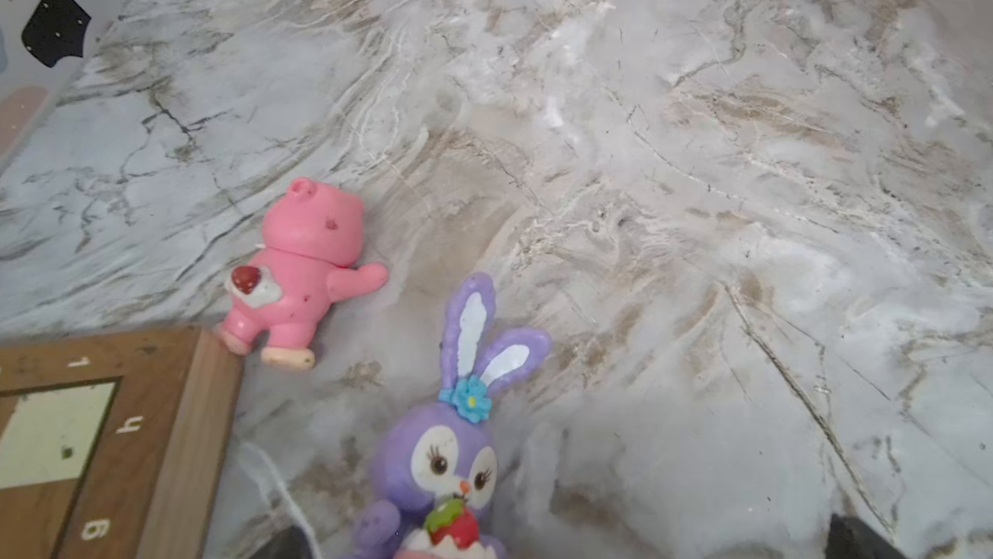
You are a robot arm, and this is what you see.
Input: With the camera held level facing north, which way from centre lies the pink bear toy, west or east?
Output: west
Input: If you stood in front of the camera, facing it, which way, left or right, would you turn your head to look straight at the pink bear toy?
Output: right
